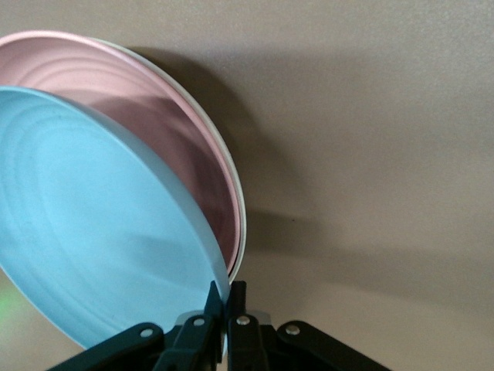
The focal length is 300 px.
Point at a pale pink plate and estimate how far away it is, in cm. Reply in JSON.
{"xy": [155, 117], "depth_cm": 16.8}
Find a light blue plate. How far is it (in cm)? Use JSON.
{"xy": [100, 233], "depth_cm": 18.9}
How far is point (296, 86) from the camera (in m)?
0.159
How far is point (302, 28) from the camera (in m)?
0.147
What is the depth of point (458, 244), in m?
0.163
